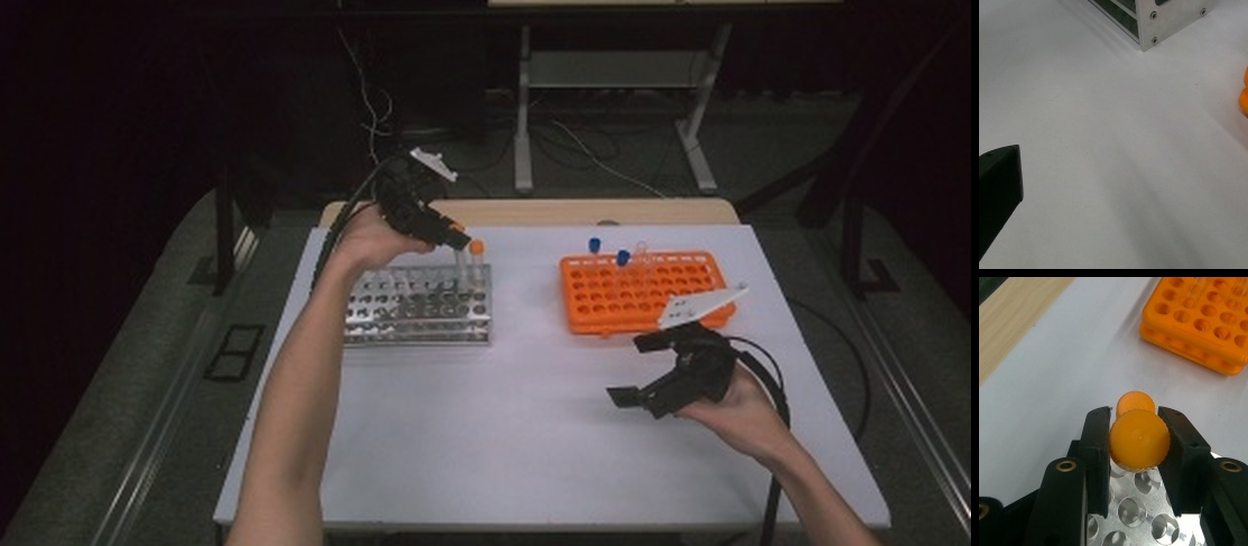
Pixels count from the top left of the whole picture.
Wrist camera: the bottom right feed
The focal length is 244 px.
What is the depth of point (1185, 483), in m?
0.077
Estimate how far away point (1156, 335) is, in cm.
27.5
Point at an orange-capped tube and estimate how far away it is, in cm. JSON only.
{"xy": [1139, 441], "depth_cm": 8.3}
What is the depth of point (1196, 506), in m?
0.079
